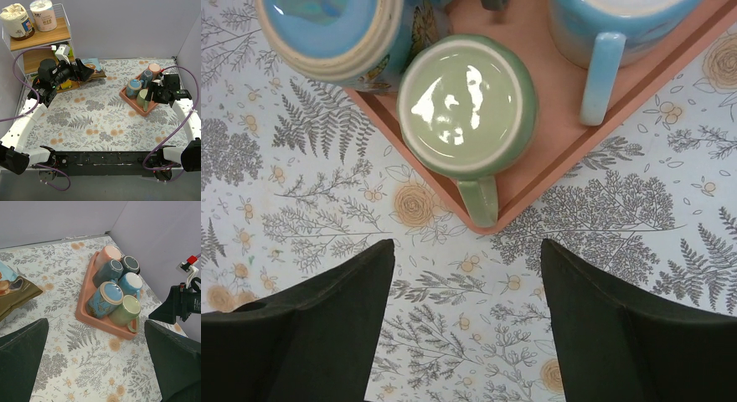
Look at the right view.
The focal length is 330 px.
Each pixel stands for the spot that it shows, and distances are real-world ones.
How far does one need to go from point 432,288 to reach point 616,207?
0.619 ft

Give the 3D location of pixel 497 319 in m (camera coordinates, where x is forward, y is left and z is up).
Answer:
(0.323, -0.027, -0.113)

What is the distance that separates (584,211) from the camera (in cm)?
28.4

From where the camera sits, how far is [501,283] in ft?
1.031

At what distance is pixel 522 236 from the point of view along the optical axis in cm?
30.0

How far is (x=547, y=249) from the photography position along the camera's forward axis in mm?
137

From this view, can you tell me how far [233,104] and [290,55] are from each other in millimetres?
226

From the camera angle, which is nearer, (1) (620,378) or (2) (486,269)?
(1) (620,378)

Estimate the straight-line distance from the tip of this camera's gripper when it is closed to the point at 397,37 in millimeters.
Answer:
113

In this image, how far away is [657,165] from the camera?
263 millimetres

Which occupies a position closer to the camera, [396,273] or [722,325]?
[722,325]

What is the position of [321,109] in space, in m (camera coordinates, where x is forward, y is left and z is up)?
(0.317, 0.143, 0.093)

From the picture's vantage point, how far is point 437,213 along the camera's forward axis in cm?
31.3

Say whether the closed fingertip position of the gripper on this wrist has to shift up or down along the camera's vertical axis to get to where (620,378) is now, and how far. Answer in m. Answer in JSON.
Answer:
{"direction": "down", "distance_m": 0.019}

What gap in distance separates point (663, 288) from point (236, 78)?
454 millimetres

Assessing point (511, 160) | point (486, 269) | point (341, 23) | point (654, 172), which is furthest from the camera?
point (486, 269)

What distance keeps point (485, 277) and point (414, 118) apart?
18.1 centimetres

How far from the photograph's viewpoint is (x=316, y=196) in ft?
1.112

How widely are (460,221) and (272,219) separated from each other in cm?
21.2

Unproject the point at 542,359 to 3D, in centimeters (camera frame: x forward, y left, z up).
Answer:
(32.1, -7.2, -15.1)

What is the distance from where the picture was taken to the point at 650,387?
0.063 meters

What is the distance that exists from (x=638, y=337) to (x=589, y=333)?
0.027 meters

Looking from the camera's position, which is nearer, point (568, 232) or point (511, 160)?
point (511, 160)

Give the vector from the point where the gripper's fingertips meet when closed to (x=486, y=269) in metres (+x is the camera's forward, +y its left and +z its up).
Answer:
(0.165, -0.017, -0.043)

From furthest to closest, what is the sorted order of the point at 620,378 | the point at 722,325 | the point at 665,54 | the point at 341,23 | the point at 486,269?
1. the point at 486,269
2. the point at 665,54
3. the point at 341,23
4. the point at 620,378
5. the point at 722,325

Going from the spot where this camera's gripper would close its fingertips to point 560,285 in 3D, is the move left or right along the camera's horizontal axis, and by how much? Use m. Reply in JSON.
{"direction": "right", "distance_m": 0.034}

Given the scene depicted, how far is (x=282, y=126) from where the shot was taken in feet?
1.085
